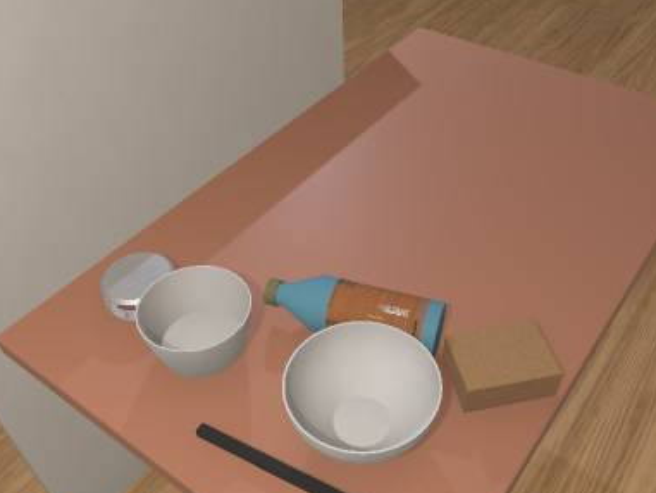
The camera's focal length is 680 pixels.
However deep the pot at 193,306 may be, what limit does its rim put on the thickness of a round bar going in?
11.7 cm
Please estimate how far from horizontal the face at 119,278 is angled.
0 degrees
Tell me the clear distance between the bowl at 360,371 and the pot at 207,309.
6.6 cm
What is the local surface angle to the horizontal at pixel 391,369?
50 degrees
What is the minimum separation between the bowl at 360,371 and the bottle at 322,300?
1.2 cm
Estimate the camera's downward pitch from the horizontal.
43 degrees
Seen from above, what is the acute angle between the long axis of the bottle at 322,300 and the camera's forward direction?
68 degrees
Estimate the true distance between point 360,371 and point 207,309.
19.9 cm
